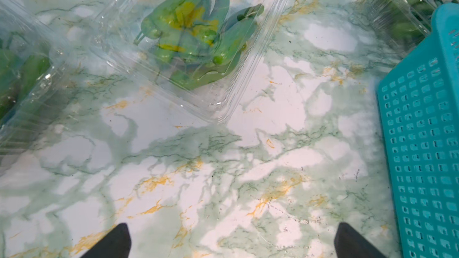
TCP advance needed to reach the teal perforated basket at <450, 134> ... 9.8 centimeters
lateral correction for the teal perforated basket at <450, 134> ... right 19.9 centimeters
